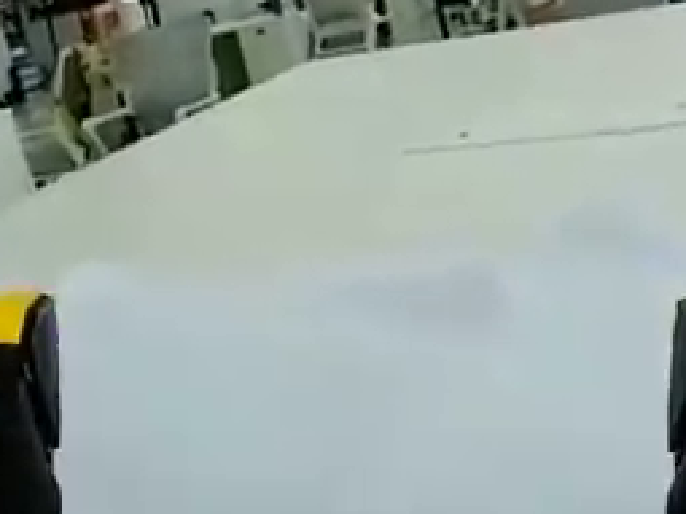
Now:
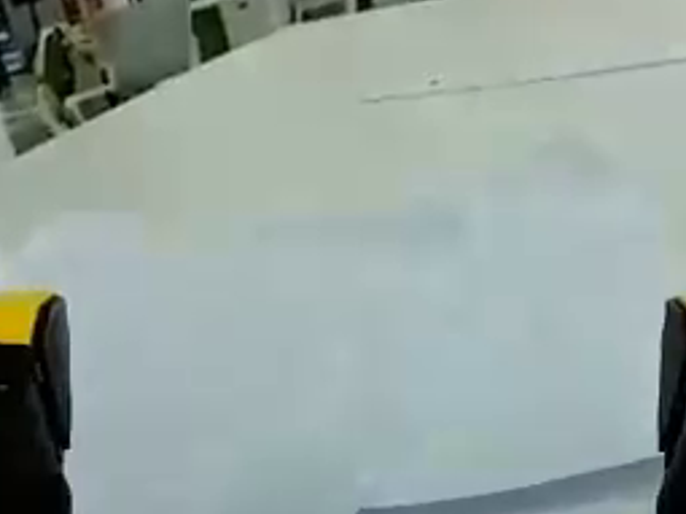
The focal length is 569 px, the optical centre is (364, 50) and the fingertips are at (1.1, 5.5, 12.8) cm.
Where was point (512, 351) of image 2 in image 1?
[545, 427]
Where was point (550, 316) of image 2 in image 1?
[582, 390]
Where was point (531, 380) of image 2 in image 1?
[565, 458]
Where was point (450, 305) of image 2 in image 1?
[482, 376]
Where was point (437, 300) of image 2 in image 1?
[468, 370]
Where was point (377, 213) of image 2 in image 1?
[409, 276]
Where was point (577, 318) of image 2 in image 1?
[609, 394]
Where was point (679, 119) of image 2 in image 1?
out of view
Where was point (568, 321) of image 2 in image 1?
[601, 397]
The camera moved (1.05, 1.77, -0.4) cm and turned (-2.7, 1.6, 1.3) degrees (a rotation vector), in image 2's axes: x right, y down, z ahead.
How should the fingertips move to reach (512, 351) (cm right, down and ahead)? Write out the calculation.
In image 1: (545, 427)
Lens distortion: too large to triangulate
Depth: about 16.8 cm
Right of the camera: about 5.0 cm
Down from the camera: about 10.2 cm
From the fingertips = (right, down, depth) - fingertips = (5.0, 10.2, 16.8) - (1.1, 5.5, 12.8) = (3.9, 4.7, 4.0) cm
Between the fingers? no
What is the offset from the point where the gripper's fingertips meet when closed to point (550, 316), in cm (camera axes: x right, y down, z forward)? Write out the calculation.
In image 1: (582, 390)
Lens distortion: too large to triangulate
Depth: about 18.0 cm
Right of the camera: about 6.7 cm
Down from the camera: about 9.5 cm
From the fingertips = (right, down, depth) - fingertips = (6.7, 9.5, 18.0) - (1.1, 5.5, 12.8) = (5.6, 4.0, 5.2) cm
Between the fingers? no
